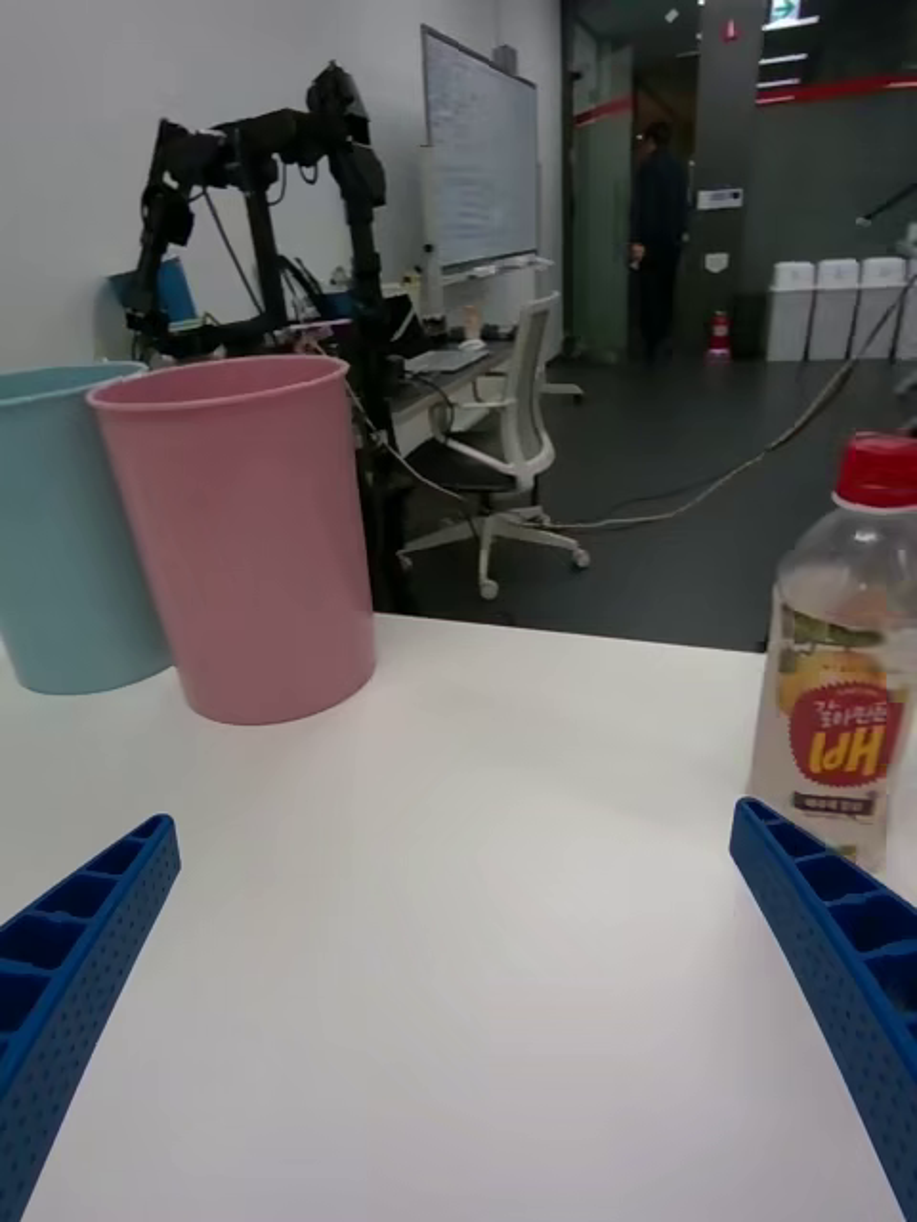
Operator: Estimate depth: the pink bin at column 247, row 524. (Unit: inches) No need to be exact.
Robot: 18 inches.
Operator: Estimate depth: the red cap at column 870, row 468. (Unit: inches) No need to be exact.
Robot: 11 inches.
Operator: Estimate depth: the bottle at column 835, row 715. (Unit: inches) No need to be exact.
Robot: 13 inches.
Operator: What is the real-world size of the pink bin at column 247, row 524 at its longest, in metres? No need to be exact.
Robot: 0.27 metres.
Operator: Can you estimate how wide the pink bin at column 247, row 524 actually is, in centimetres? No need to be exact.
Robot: 14 centimetres.
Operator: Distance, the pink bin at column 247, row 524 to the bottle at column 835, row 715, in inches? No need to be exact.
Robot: 13 inches.
